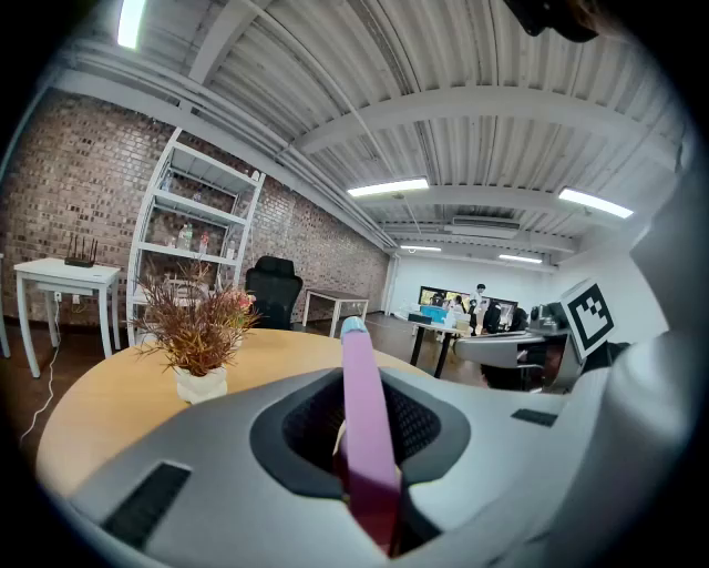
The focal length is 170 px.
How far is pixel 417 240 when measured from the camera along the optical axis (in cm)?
508.7

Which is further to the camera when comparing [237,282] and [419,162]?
[419,162]

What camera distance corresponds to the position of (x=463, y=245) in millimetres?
4643

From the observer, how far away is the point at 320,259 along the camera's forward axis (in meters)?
3.30

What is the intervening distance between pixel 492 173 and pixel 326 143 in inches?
100.10

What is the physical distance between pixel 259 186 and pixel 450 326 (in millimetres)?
2545

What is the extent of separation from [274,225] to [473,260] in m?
5.37

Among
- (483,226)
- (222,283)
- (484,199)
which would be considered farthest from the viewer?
(483,226)

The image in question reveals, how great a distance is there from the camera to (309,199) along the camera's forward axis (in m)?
2.76

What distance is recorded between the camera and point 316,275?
10.724ft

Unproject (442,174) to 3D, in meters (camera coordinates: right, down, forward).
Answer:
(1.492, -1.859, 2.358)

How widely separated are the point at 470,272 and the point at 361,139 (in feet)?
15.69

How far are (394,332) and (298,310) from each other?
2220 mm

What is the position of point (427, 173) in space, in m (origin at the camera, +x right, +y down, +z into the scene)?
(1.232, -1.884, 2.422)

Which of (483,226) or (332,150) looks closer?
(332,150)

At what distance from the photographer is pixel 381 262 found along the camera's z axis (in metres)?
5.67

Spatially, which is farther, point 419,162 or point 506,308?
point 506,308

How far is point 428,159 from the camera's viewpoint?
211.4cm

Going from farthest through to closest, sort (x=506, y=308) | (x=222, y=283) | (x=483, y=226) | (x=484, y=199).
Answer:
(x=506, y=308), (x=483, y=226), (x=484, y=199), (x=222, y=283)

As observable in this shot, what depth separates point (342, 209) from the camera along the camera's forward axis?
137.61 inches

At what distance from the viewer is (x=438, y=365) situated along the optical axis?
74.29 inches

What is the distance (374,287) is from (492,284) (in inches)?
149.52

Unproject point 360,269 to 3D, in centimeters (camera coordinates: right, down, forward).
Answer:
(16.0, -41.2, 458.8)
